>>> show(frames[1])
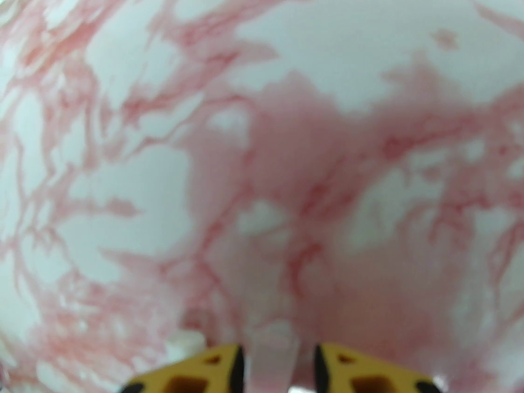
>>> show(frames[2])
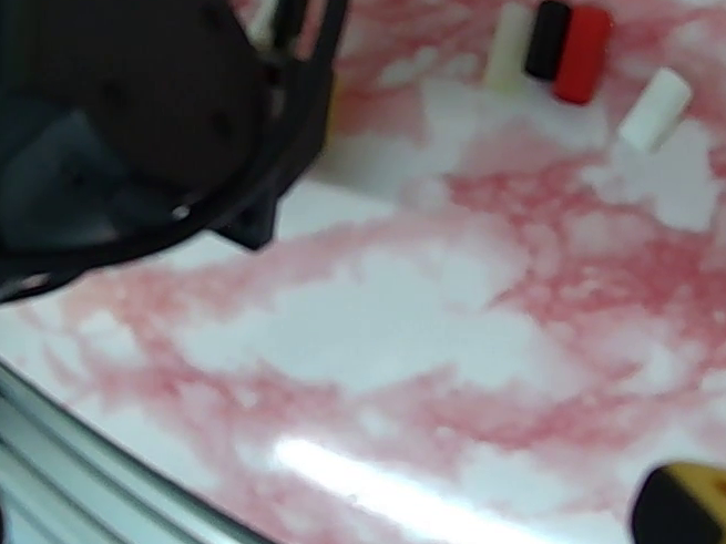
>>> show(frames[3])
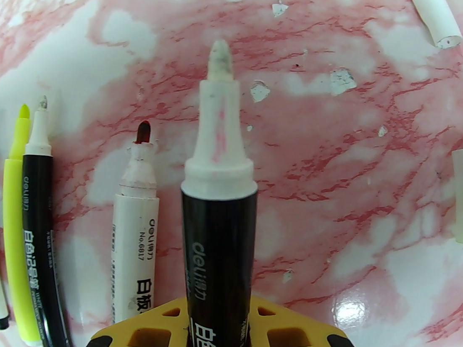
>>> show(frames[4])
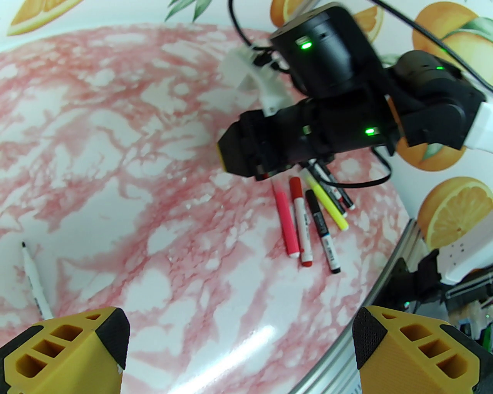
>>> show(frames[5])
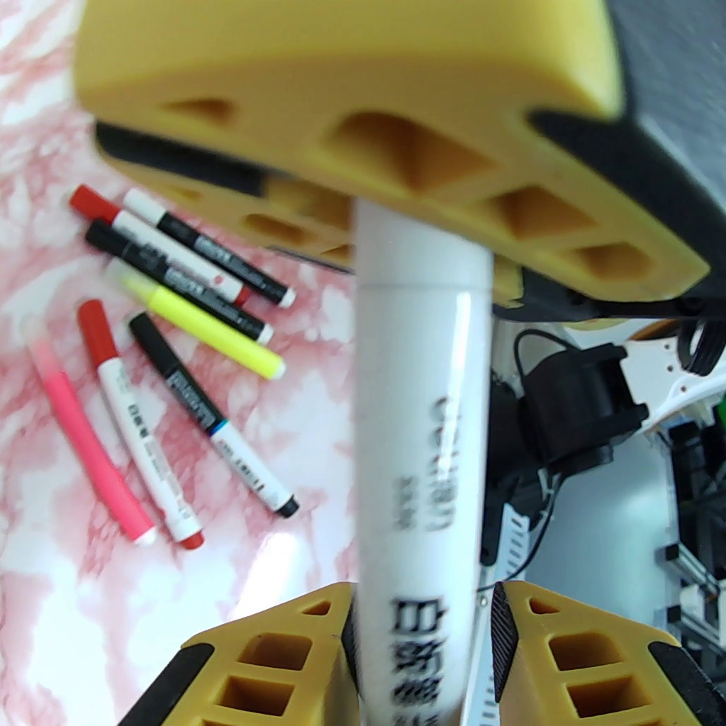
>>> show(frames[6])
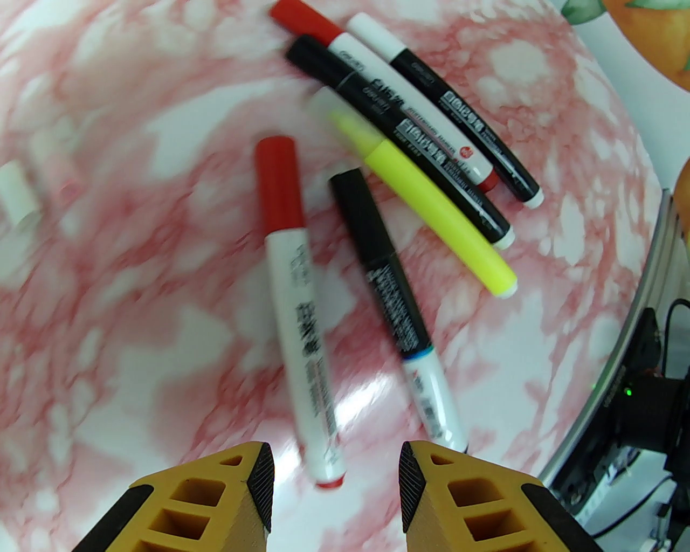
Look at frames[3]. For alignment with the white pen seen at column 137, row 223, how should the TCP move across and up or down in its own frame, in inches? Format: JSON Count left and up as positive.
{"left_in": 0.8, "up_in": 1.0}
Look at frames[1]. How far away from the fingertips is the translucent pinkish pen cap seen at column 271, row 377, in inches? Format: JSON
{"answer_in": 0.7}
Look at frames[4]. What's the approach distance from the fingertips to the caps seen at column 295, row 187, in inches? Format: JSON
{"answer_in": 12.0}
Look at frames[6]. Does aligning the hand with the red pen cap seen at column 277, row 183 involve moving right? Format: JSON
{"answer": false}
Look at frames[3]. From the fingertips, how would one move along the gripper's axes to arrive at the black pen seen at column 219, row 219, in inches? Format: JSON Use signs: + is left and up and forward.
{"left_in": -0.2, "up_in": 2.0, "forward_in": -0.8}
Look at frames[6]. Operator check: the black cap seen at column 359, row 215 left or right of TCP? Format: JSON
{"answer": "right"}
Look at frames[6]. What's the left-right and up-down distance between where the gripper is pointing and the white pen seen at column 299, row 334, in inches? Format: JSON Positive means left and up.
{"left_in": 0.2, "up_in": 0.2}
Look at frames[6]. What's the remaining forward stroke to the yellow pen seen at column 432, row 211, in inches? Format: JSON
{"answer_in": 3.5}
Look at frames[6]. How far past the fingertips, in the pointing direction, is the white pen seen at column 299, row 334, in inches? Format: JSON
{"answer_in": 1.8}
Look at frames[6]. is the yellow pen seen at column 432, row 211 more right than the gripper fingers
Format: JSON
{"answer": true}
